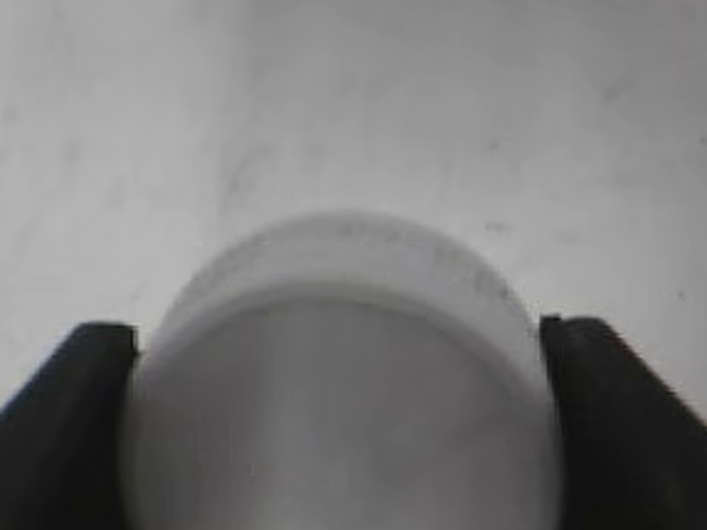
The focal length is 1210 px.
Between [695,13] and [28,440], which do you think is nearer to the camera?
[28,440]

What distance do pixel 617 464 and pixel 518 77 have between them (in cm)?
7.2

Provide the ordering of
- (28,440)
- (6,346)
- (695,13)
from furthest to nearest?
(6,346) → (695,13) → (28,440)

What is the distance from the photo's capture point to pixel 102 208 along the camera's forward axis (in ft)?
0.55

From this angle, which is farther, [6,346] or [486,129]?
[6,346]

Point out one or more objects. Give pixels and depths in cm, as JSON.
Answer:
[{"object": "white cap", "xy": [341, 444], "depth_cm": 10.7}]

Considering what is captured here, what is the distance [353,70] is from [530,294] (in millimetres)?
38

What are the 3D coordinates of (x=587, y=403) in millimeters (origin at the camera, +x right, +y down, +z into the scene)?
(19, 11, 100)

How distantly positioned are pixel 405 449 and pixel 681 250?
6.6 cm

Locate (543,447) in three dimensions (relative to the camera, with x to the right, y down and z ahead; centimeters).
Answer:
(1.6, 1.6, 10.6)

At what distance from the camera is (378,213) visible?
162 mm

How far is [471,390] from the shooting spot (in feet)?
0.34

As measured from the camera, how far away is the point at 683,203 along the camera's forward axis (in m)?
0.16

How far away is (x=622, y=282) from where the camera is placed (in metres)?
0.16

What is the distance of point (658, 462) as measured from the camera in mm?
91

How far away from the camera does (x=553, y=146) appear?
156 millimetres

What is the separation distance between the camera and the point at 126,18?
158mm
